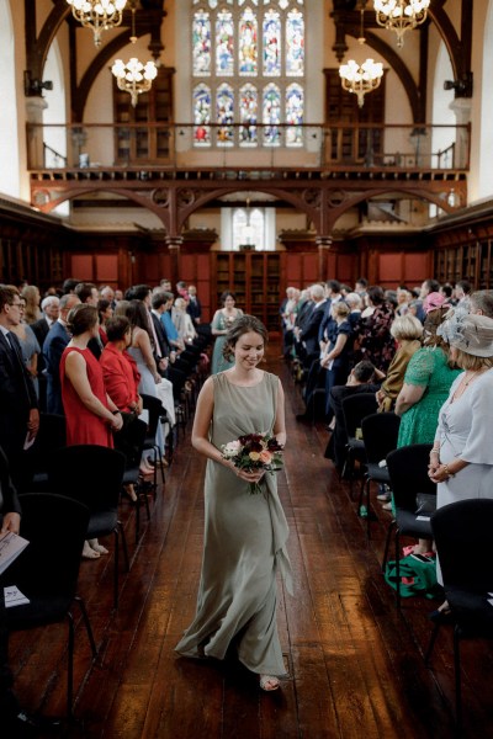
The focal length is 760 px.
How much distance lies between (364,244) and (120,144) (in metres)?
7.49

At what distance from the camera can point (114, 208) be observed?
72.4 feet

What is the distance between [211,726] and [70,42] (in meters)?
21.3

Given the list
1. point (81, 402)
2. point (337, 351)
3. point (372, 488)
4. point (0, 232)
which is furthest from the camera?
point (0, 232)

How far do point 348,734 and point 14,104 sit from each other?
16045mm

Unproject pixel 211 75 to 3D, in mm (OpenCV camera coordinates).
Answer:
(-1013, -8478, 21906)

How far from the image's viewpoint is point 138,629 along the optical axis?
4.21 metres

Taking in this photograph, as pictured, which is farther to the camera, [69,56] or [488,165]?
[69,56]

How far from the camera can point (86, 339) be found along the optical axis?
5.09 metres

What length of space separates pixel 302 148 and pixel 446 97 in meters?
4.16

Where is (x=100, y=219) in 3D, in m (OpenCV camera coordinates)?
(-4.24, -4.34, 22.03)

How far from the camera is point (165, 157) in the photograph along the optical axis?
21516 mm

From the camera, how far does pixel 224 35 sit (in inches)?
859

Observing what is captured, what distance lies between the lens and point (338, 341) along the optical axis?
8336 millimetres

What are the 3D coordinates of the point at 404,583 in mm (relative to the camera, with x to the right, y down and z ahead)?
(993, 1341, 4762)

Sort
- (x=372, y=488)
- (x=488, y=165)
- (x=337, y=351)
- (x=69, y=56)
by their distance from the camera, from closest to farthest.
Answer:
(x=372, y=488) → (x=337, y=351) → (x=488, y=165) → (x=69, y=56)

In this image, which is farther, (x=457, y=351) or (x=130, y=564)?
(x=130, y=564)

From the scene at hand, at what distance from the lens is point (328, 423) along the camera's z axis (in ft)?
32.7

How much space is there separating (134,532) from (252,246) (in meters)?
17.2

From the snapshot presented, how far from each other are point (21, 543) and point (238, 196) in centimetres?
2019

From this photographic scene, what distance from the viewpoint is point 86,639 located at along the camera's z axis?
4086mm

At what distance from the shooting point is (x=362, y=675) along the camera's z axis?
373 centimetres

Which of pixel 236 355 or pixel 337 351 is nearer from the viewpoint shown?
pixel 236 355
